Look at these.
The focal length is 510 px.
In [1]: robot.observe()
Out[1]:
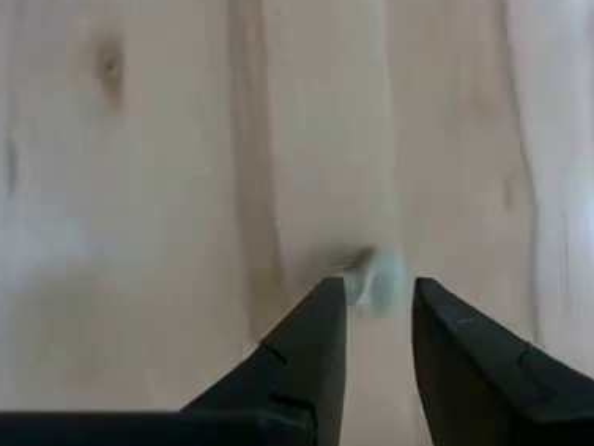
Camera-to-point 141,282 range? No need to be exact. approximately 16 centimetres
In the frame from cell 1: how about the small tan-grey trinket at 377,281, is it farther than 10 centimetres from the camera yes
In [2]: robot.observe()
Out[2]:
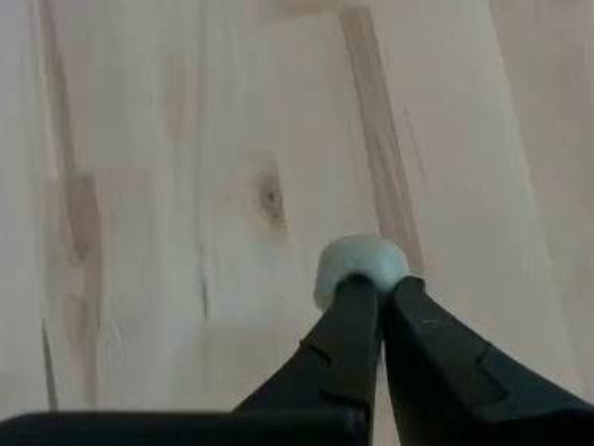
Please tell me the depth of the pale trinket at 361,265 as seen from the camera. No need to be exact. approximately 10 centimetres
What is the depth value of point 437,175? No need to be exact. approximately 18 centimetres
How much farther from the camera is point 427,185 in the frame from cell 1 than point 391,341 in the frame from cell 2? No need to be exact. 9 centimetres
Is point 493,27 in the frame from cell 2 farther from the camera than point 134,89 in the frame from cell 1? yes
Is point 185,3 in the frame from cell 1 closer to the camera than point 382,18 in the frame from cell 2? yes
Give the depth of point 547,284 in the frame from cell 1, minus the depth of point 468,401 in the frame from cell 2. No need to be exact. 13 centimetres
